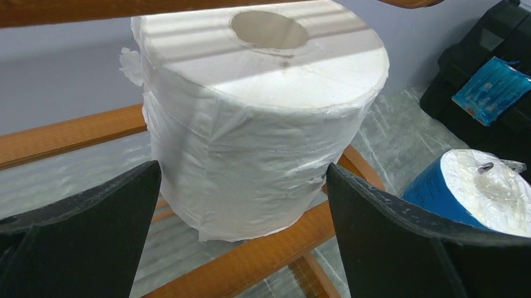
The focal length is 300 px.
- What is the lateral distance, with direction, from the gripper tips to the white paper roll located at (262, 76) (centimeters)? Count right as positive.
= 0.9
- How far to go forward till I'm level with the white paper roll located at (262, 76) (centimeters)?
= 0.7
